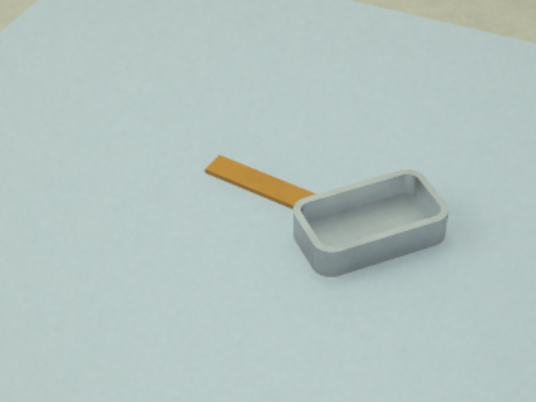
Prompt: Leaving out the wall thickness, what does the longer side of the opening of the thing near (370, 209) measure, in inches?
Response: roughly 3.1 inches

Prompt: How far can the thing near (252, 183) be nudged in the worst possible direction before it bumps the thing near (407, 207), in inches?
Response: roughly 0.3 inches

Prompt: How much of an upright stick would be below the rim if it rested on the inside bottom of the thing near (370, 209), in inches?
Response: roughly 0.6 inches

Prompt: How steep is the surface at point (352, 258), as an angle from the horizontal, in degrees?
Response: roughly 90 deg

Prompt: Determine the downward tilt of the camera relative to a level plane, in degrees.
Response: roughly 42 deg

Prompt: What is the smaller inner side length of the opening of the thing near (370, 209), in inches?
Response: roughly 1.6 inches

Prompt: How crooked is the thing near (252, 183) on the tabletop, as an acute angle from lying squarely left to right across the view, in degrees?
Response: roughly 32 deg

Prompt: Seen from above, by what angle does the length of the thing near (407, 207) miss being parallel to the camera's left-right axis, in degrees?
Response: roughly 22 deg

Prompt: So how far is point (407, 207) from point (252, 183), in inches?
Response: roughly 3.9 inches

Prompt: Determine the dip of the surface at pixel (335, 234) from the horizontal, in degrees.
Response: roughly 0 deg

